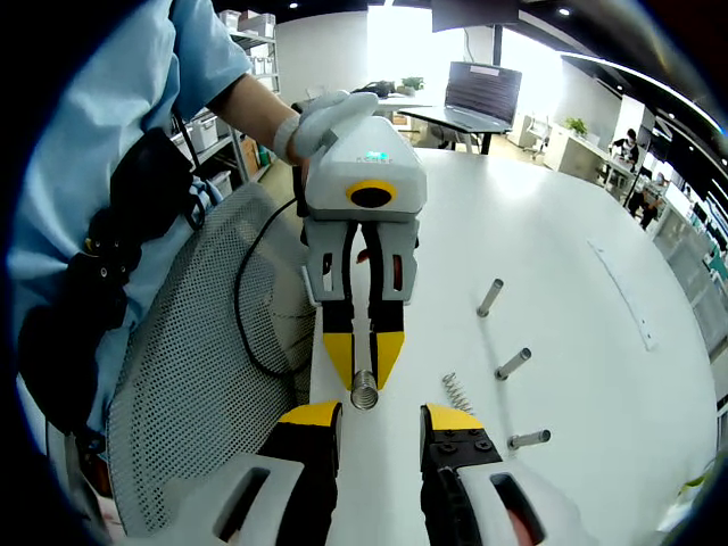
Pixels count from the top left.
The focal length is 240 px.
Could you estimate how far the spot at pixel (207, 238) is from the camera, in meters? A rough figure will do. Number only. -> 0.19
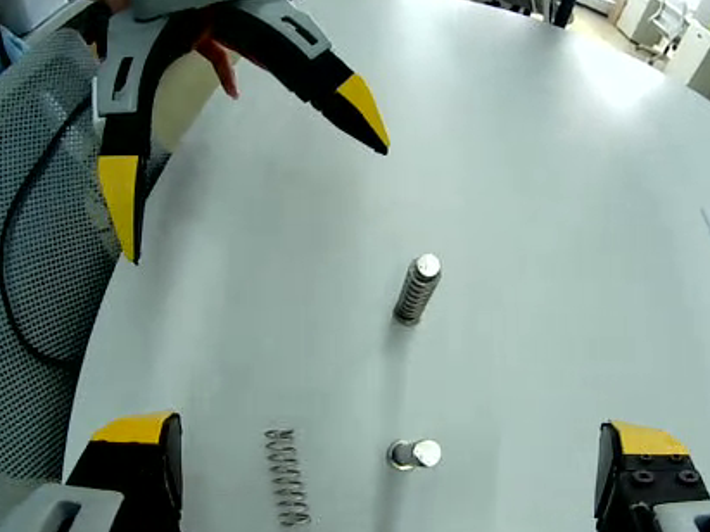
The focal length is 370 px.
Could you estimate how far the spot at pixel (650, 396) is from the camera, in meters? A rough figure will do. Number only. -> 0.19
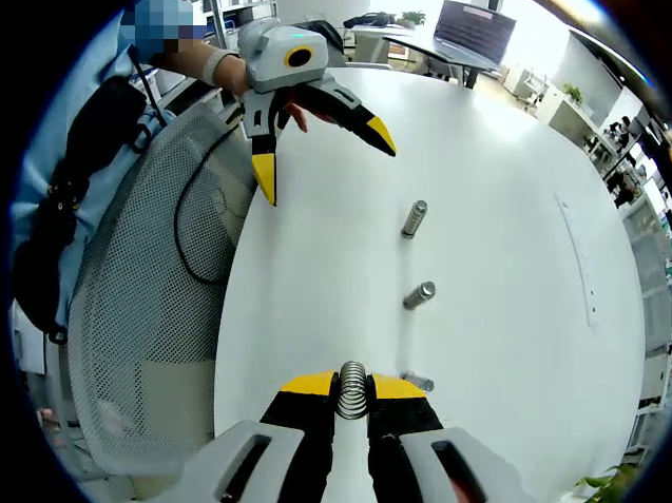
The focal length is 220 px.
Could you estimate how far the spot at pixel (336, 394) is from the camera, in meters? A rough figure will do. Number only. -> 0.09
